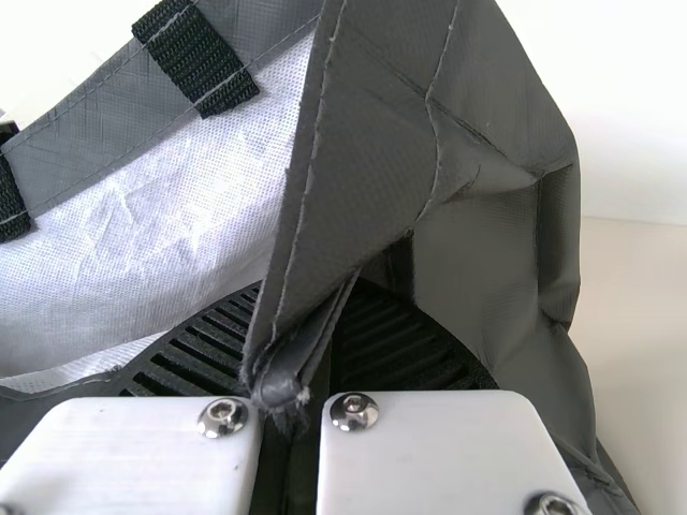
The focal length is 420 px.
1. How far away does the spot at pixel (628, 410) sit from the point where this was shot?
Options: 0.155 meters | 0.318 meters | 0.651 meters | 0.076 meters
0.318 meters
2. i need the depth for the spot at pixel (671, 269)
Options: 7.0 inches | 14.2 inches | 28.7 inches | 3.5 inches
14.2 inches
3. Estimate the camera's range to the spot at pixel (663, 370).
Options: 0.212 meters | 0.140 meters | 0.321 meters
0.321 meters
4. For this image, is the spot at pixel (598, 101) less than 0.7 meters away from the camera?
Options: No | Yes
Yes
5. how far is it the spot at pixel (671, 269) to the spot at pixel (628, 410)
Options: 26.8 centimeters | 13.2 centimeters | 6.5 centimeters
13.2 centimeters
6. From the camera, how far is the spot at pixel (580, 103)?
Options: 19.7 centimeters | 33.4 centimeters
33.4 centimeters
